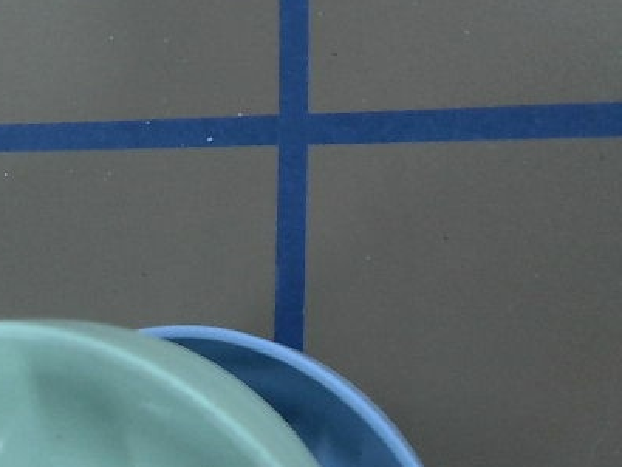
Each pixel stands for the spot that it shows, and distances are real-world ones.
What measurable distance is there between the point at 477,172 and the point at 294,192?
0.057 m

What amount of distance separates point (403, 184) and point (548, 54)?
0.057 metres

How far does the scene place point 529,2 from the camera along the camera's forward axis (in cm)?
21.3

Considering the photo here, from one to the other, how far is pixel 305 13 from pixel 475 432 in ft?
0.464

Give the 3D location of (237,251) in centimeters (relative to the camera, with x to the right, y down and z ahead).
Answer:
(-2.4, 0.6, 23.5)

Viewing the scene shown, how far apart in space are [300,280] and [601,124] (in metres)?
0.101

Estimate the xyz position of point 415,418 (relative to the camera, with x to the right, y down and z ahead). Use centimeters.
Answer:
(3.2, 5.7, 21.9)

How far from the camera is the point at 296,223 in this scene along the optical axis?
230 mm

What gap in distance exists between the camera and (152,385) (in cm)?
17.7

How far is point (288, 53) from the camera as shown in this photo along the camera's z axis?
232 mm

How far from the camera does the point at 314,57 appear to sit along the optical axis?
229 mm

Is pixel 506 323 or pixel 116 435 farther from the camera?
pixel 506 323

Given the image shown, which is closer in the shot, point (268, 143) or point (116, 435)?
point (116, 435)

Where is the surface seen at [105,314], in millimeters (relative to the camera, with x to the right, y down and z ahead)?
(-71, 28, 247)

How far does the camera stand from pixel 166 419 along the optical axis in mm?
178

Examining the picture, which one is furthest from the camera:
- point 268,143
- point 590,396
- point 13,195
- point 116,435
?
point 13,195

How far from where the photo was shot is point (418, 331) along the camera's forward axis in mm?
220

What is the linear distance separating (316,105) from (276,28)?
2.9 centimetres

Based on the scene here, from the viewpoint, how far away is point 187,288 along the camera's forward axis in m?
0.239

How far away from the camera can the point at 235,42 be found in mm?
236

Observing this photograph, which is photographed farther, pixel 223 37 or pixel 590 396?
pixel 223 37

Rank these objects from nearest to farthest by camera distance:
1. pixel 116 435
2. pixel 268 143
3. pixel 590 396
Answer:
pixel 116 435 → pixel 590 396 → pixel 268 143

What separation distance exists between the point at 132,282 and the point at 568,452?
14.8cm
